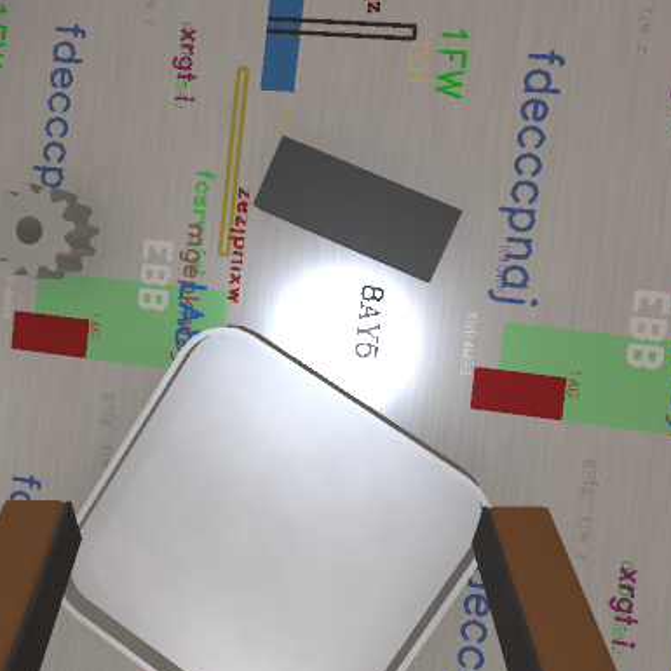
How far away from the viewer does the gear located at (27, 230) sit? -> 22.7cm
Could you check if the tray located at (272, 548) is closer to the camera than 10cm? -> no
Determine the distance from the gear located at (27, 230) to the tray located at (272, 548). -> 16.2cm
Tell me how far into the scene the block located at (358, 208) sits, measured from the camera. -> 21.8cm
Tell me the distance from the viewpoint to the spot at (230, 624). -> 24.7cm
